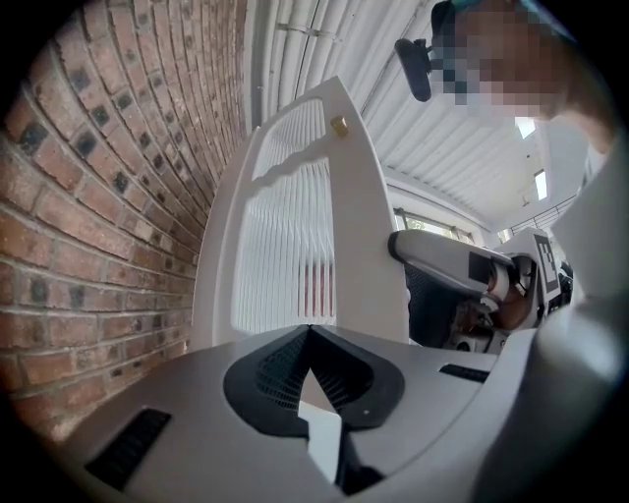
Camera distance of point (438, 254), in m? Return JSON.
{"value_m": 0.089}
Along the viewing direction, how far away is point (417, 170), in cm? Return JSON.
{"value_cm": 171.0}
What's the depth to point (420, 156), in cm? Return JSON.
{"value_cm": 148.2}
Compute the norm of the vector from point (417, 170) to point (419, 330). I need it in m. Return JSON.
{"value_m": 2.427}
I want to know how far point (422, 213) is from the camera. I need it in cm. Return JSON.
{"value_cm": 222.5}
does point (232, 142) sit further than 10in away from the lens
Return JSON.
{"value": true}
